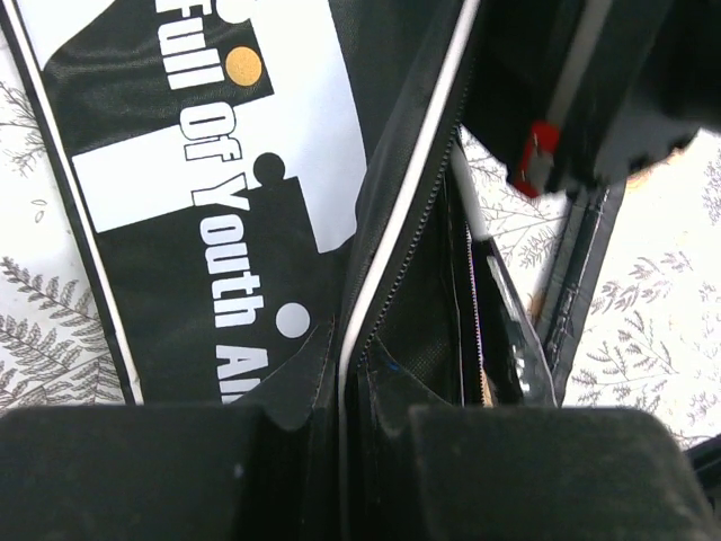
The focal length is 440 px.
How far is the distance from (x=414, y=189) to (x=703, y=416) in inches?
15.53

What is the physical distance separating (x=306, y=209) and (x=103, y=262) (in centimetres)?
8.1

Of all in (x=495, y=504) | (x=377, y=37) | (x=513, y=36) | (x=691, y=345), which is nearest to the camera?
(x=495, y=504)

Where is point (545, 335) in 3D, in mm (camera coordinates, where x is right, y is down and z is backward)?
(122, 38, -277)

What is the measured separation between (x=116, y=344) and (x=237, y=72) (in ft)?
0.381

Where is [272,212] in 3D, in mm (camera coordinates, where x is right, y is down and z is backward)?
(-29, -23, -164)

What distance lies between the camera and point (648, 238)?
0.306 meters

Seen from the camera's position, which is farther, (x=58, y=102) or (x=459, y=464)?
(x=58, y=102)

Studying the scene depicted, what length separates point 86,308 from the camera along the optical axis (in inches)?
7.19

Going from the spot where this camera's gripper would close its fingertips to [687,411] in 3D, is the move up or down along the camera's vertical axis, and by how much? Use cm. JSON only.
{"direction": "down", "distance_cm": 9.2}

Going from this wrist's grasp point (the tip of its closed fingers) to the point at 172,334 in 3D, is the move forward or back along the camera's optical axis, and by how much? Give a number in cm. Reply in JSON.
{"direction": "forward", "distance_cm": 2.1}

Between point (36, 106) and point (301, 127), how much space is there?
102mm

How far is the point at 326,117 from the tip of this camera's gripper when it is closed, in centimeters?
7.5

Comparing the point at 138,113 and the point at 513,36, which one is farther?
the point at 138,113

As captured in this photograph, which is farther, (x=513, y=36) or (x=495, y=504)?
(x=513, y=36)

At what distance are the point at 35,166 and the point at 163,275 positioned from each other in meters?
0.068

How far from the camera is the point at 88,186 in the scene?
6.41 inches

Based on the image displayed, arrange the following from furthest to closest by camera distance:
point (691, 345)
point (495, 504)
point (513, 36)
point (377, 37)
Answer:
point (691, 345) > point (377, 37) > point (513, 36) > point (495, 504)

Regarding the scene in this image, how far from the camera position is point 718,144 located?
1.054 ft

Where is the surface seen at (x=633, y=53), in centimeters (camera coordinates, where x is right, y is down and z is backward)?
(5.3, -4.2, -8.3)

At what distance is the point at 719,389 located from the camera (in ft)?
1.182

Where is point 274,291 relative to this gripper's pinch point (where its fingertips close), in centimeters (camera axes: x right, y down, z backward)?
(-2.8, -1.2, -1.9)

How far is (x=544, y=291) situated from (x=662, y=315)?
0.394ft

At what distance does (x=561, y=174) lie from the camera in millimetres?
103

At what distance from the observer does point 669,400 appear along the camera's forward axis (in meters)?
0.338

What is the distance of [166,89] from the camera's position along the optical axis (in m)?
0.156

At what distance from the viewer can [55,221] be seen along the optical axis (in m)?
0.175
